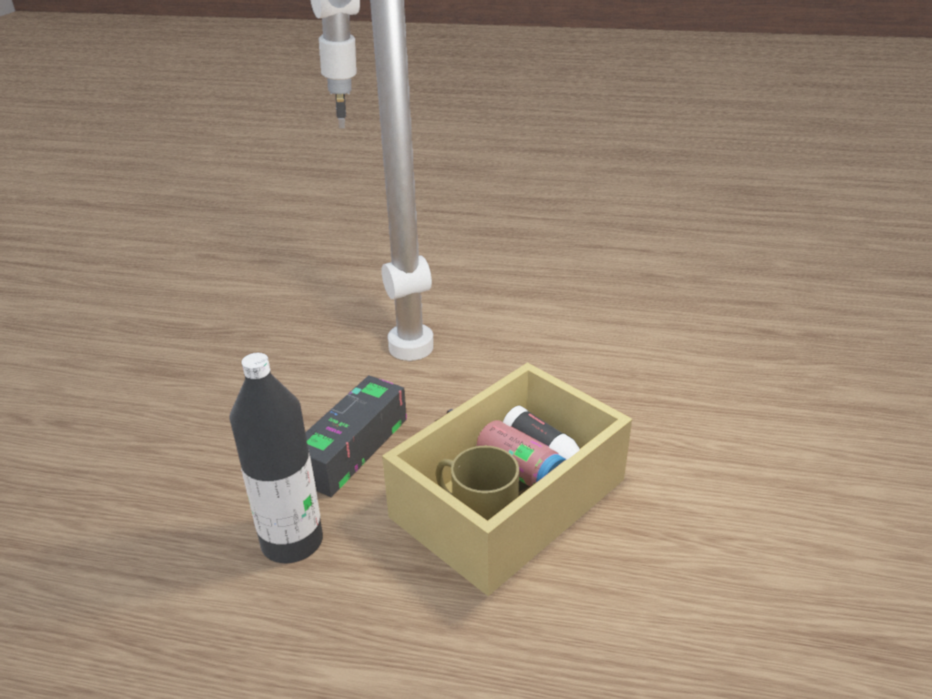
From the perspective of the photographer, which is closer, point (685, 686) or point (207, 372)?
point (685, 686)

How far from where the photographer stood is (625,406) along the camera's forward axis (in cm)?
135.9

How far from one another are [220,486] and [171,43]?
111.50 inches

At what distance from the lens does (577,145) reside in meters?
2.364

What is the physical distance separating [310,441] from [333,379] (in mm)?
258

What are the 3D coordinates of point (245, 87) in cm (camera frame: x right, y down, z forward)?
(-79.8, -94.6, 288.7)

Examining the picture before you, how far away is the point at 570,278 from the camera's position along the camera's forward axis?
5.645 feet

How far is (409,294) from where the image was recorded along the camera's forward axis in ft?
4.641

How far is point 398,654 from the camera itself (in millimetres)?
975

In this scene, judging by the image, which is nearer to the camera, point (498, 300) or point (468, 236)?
point (498, 300)

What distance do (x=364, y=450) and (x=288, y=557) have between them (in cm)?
21.7

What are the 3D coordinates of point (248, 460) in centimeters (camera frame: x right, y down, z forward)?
(-26.9, 13.7, 99.0)

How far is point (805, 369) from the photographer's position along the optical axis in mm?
1435

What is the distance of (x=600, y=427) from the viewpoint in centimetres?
118.3

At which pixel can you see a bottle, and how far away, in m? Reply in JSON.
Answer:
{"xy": [276, 464], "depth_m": 0.991}

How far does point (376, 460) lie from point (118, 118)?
1938mm

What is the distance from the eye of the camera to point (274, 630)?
1.006 m

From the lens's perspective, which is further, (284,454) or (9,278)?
(9,278)
